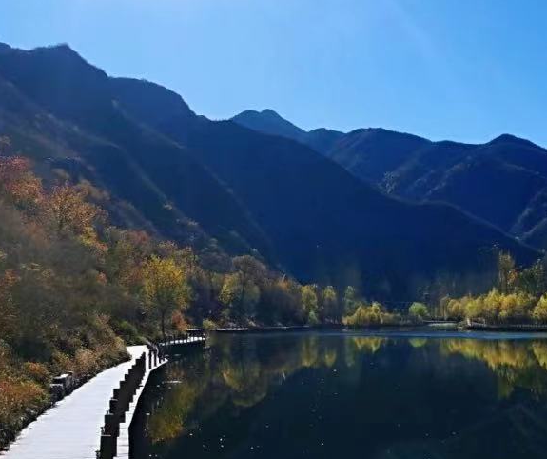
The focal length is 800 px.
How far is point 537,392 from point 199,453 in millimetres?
19906

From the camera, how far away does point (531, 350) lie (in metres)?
67.9

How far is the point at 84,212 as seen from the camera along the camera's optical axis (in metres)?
69.2

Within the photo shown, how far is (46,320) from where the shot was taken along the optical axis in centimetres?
3287

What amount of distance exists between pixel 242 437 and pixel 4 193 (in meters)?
28.5

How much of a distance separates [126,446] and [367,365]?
1595 inches

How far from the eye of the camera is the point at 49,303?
111 ft

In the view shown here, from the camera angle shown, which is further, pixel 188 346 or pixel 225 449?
pixel 188 346

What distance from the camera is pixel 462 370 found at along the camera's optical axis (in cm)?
4980

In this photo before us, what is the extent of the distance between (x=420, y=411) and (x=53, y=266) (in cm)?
2011

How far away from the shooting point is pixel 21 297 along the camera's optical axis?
3018 centimetres

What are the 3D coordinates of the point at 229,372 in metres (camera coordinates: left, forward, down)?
(2.67, 48.74, 8.82)

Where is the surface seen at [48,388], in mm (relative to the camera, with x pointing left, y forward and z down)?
(7060, 25484, 5042)

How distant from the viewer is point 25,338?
2943cm

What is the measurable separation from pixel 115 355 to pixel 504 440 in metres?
23.0

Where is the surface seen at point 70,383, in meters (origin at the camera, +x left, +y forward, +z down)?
(6.94, 27.70, 5.32)

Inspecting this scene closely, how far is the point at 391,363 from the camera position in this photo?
191 ft

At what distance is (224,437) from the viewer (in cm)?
2637

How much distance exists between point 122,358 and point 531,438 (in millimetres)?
24055
